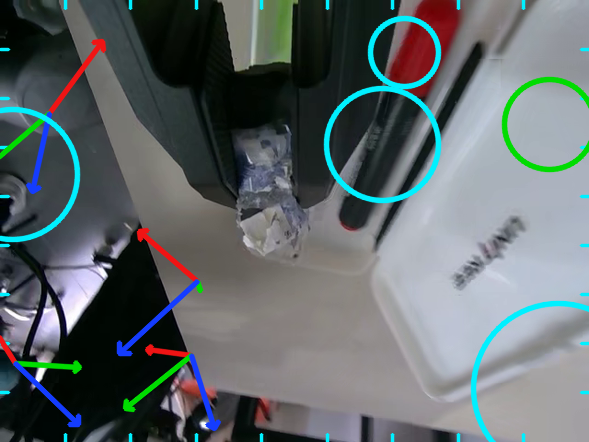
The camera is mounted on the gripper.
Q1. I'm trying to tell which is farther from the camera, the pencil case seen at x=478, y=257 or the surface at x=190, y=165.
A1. the pencil case seen at x=478, y=257

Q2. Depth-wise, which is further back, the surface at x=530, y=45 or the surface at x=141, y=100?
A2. the surface at x=530, y=45

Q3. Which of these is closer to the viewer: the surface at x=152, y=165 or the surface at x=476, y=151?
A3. the surface at x=476, y=151

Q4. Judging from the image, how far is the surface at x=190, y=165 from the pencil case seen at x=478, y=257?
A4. approx. 14.4 cm

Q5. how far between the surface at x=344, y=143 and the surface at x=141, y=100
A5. approx. 3.7 cm

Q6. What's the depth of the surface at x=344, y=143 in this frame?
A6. approx. 6.7 cm

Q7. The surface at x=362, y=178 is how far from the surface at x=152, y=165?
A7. approx. 12.7 cm

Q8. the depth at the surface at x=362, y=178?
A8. approx. 19.9 cm

